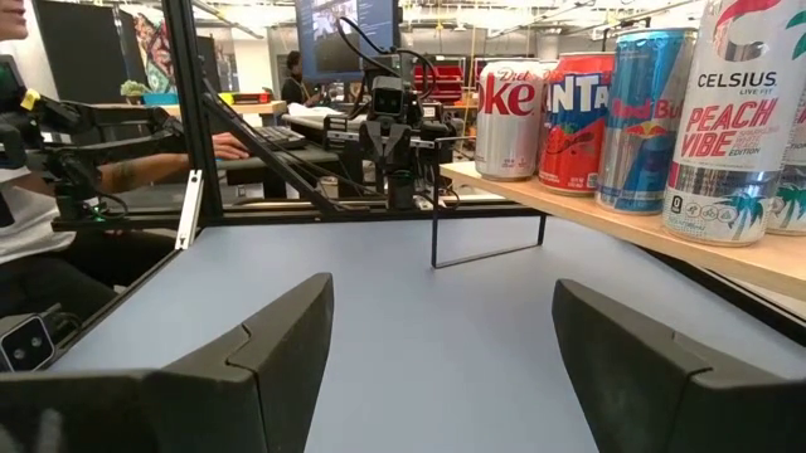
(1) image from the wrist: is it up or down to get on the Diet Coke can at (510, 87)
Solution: Up in the wrist-cam view.
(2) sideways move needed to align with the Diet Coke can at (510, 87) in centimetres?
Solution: Approximately 9.0 cm to the right.
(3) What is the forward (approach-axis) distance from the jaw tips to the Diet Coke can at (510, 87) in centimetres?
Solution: Approximately 33.0 cm.
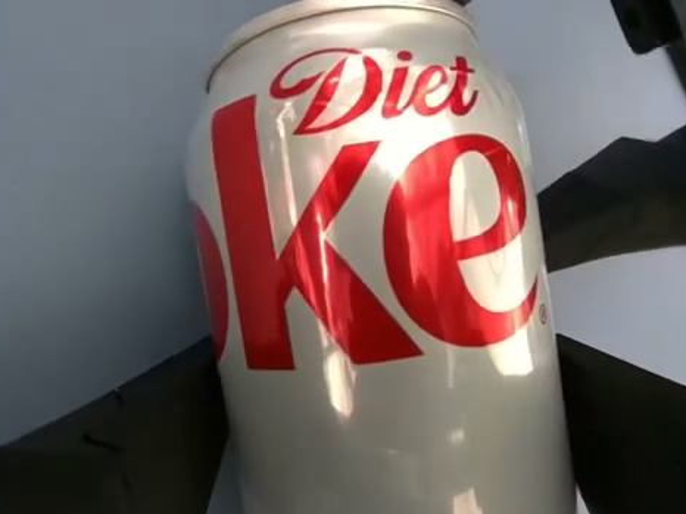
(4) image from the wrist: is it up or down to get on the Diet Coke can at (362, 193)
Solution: Up in the wrist-cam view.
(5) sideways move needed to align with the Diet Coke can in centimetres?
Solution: Approximately 0.7 cm to the left.
